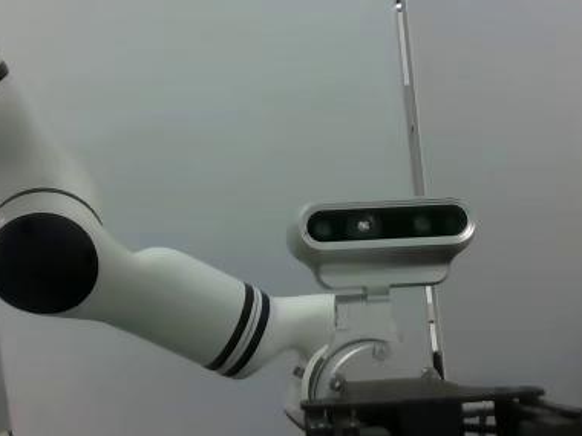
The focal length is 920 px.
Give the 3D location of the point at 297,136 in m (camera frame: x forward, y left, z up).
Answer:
(0.803, -0.006, 0.071)

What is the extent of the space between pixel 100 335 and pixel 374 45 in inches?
13.95

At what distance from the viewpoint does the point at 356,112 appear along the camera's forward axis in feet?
2.61

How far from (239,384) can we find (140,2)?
348 millimetres

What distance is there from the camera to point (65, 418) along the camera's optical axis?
33.25 inches

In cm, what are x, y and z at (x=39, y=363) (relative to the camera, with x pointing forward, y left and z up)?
(84.3, 22.8, -13.1)

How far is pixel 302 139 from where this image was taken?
2.633 ft

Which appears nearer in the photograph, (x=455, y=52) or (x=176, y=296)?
(x=176, y=296)

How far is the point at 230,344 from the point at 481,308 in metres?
0.34

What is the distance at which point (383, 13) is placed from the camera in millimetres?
784

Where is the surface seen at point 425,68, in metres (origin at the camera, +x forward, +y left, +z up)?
(0.785, -0.114, 0.127)

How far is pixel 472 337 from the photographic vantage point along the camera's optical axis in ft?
2.62

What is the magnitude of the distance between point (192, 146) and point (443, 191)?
0.728 ft

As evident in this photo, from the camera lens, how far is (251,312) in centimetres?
52.5

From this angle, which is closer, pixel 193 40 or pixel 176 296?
pixel 176 296

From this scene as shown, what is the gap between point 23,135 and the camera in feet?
1.56

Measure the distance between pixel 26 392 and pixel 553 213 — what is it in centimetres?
49.1

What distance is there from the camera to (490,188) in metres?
0.79

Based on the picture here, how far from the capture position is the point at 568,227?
2.564 feet

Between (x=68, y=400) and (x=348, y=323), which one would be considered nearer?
(x=348, y=323)

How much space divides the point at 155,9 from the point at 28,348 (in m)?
0.33
